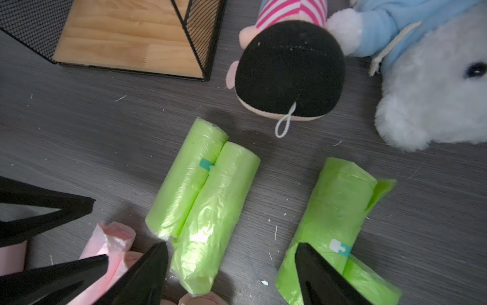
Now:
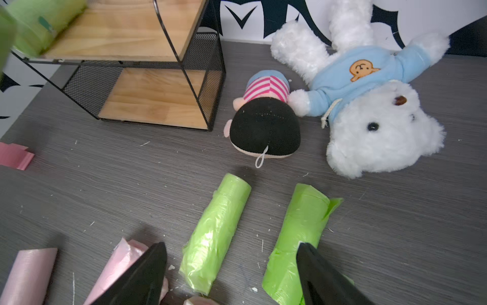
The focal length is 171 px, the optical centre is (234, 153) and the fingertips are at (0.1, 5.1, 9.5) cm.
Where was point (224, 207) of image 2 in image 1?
[226, 191]
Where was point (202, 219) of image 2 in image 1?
[198, 207]
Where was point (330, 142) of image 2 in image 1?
[385, 97]
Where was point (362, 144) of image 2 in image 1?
[447, 100]
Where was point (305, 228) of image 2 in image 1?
[341, 219]
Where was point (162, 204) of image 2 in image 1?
[148, 178]
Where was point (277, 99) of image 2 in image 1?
[313, 24]
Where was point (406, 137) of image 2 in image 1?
out of view
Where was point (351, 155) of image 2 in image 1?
[418, 118]
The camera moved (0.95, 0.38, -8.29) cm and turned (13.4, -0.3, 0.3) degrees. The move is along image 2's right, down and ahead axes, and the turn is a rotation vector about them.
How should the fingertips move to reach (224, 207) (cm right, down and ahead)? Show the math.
Same point in image 1: (226, 191)
Lens distortion: small
Without the rotation = (226, 191) rotated by (-13.4, 0.3, -0.3) degrees = (227, 236)
Disparity in y = 236 - 207 = 29 px
Pixels from centre = 236 - 153 = 83 px
Depth = (focal length * move down - pixels from centre * move ahead) / disparity = (171 * 0.38 - 83 * (-8.29)) / 29 = (64.98 - (-688.07)) / 29 = 753.05 / 29 = 26.0 cm
Right of the camera ~ -1.6 cm
Down from the camera ~ 7.7 cm
From the fingertips = (right, down, depth) - fingertips = (-1.6, 7.7, 26.0) - (0.1, 5.1, 9.5) = (-1.7, 2.6, 16.5) cm
Between the fingers? no
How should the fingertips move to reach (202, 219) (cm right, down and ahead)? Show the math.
Same point in image 1: (198, 207)
Lens distortion: small
Without the rotation = (198, 207) rotated by (-13.4, 0.3, -0.3) degrees = (195, 256)
Disparity in y = 256 - 219 = 37 px
Pixels from centre = 256 - 153 = 103 px
Depth = (focal length * move down - pixels from centre * move ahead) / disparity = (171 * 0.38 - 103 * (-8.29)) / 37 = (64.98 - (-853.87)) / 37 = 918.85 / 37 = 24.8 cm
Right of the camera ~ -4.6 cm
Down from the camera ~ 8.9 cm
From the fingertips = (right, down, depth) - fingertips = (-4.6, 8.9, 24.8) - (0.1, 5.1, 9.5) = (-4.7, 3.8, 15.3) cm
Between the fingers? no
